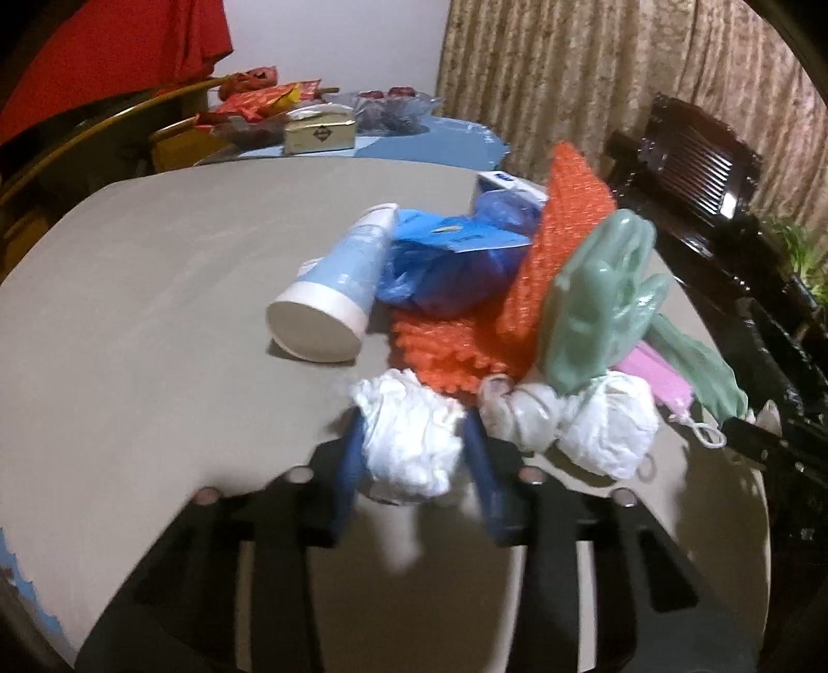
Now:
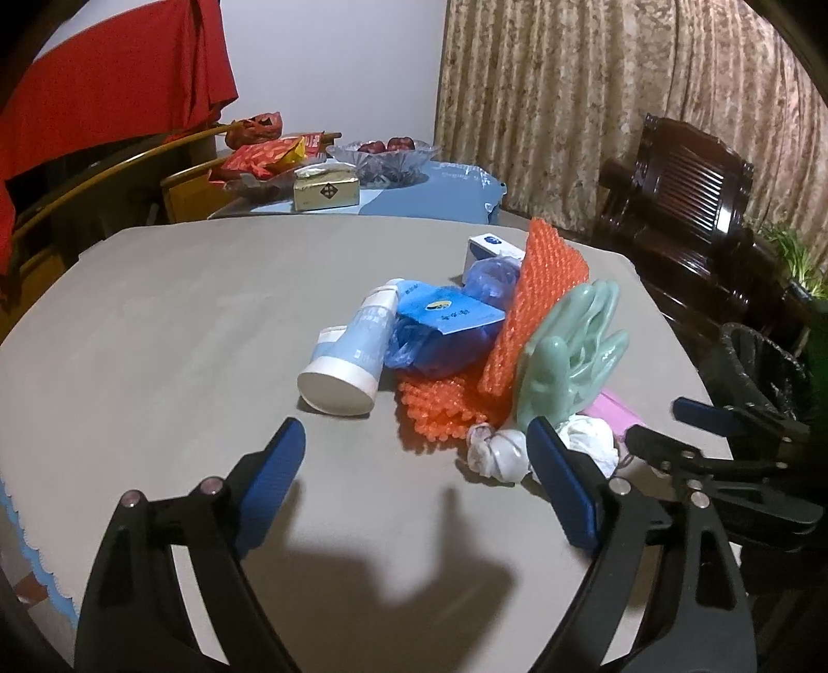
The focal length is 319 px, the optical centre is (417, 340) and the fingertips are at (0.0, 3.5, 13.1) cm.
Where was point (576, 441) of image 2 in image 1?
[614, 403]
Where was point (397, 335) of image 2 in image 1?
[393, 264]
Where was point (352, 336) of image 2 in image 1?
[337, 258]
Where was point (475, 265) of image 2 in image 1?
[488, 194]
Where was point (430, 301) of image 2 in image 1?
[435, 227]
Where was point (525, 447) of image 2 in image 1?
[554, 406]
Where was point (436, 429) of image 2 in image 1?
[442, 378]
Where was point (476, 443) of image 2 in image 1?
[491, 399]
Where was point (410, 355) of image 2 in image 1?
[409, 286]
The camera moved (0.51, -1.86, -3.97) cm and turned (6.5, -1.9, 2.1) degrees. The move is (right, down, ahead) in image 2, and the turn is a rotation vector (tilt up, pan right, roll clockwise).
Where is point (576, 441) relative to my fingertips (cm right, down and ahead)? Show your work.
Same point in image 1: (614, 403)
Lens distortion: too large to triangulate
Depth ≈ 15.5 cm
Right of the camera ≈ 8.8 cm
Down from the camera ≈ 5.6 cm
From the fingertips = (right, down, depth) − fingertips = (8.8, 5.6, 15.5) − (0.0, 3.5, 13.1) = (8.8, 2.1, 2.4) cm
If I closed now, would that point be between the fingertips? no
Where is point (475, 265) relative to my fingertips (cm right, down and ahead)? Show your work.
Same point in image 1: (488, 194)
Lens distortion: too large to triangulate
Depth ≈ 23.7 cm
Right of the camera ≈ 4.5 cm
Down from the camera ≈ -5.7 cm
From the fingertips = (right, down, depth) − fingertips = (4.5, -5.7, 23.7) − (0.0, 3.5, 13.1) = (4.5, -9.2, 10.6) cm
If I closed now, would that point be between the fingertips? no
